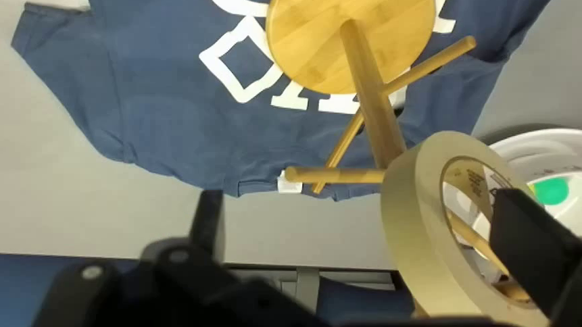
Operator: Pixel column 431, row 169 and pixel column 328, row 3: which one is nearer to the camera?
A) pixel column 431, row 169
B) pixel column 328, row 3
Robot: A
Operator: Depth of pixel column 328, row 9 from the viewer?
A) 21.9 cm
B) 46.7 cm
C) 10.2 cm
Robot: B
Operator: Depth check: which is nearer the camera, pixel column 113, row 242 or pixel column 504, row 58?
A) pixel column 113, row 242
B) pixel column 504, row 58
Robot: B
